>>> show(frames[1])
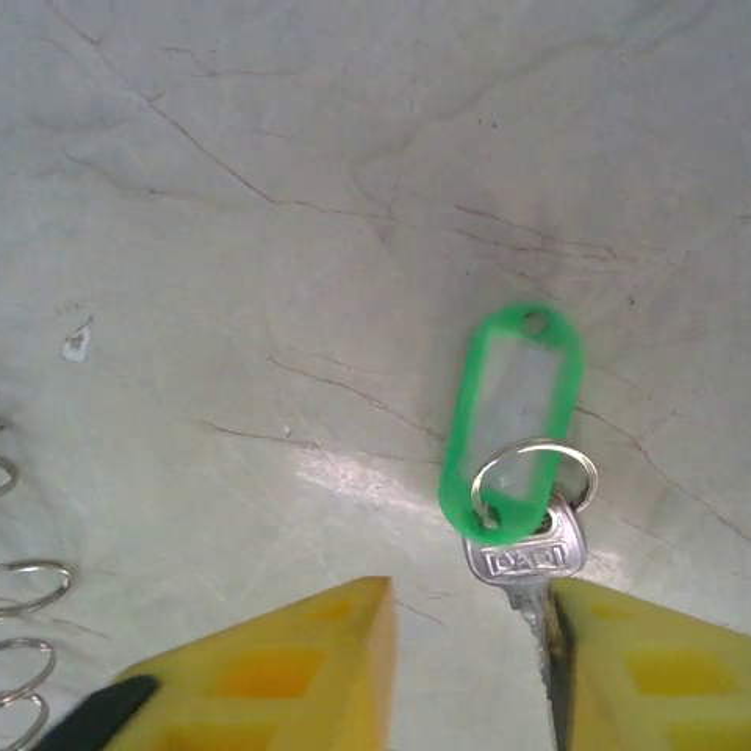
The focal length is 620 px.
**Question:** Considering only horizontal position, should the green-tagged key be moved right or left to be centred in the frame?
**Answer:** Left

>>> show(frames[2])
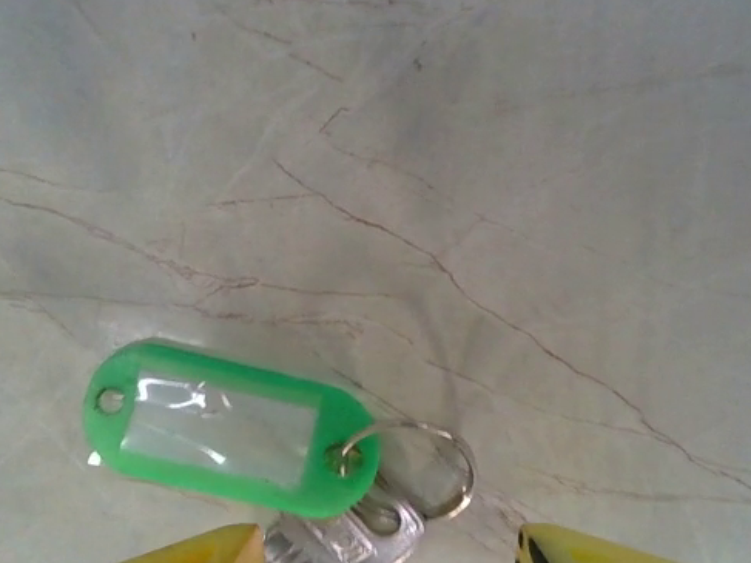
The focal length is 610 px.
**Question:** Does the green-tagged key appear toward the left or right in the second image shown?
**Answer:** Left

